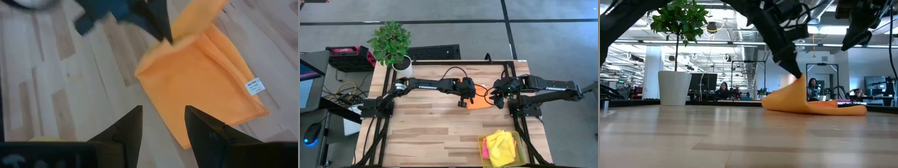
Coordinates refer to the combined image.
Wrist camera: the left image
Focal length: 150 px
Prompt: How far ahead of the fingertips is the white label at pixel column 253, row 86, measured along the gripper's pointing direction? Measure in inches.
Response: 5.6 in ahead.

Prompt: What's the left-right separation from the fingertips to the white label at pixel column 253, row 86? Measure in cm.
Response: 16.6 cm right, more or less.

